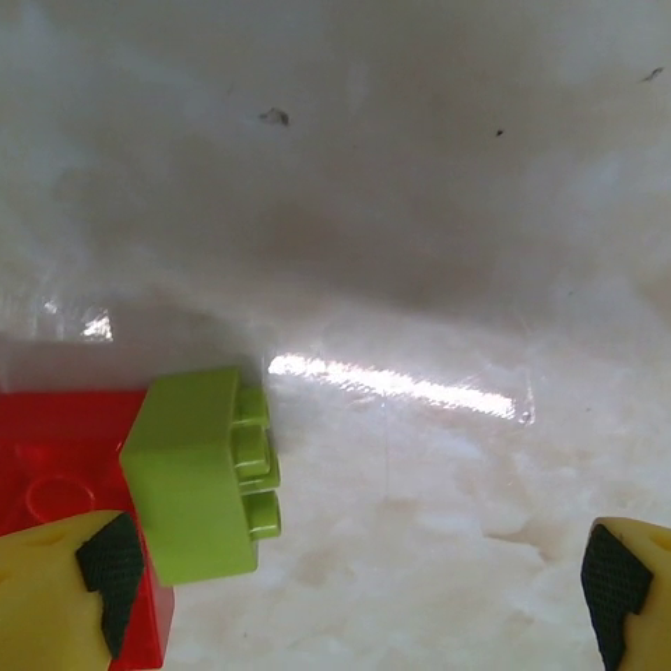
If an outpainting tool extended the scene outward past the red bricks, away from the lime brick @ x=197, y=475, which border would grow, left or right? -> left
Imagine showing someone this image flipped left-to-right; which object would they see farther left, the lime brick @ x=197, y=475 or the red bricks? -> the lime brick
